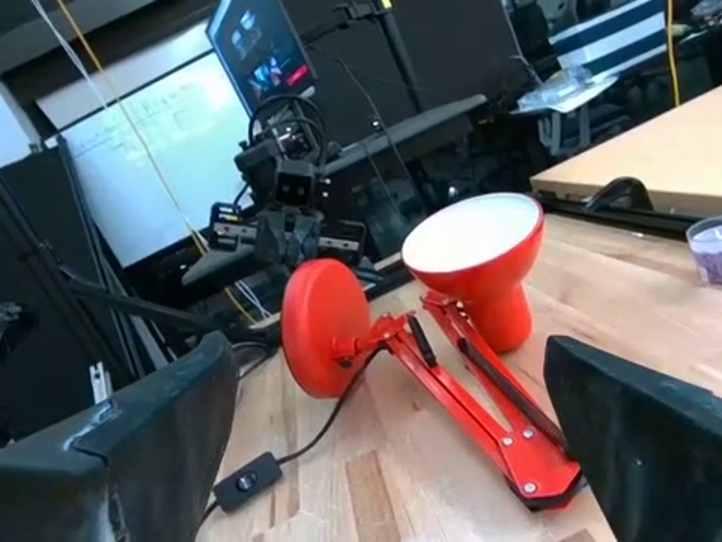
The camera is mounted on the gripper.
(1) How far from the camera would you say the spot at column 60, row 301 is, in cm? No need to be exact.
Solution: ~71 centimetres
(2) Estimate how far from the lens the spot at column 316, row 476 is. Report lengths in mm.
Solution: ~421 millimetres
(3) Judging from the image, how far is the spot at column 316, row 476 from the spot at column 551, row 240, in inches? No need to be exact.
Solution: ~17 inches
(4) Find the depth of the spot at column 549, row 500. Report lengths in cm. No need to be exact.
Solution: ~28 centimetres
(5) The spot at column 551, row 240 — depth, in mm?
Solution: ~665 millimetres
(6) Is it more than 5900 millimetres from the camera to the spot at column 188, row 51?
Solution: No
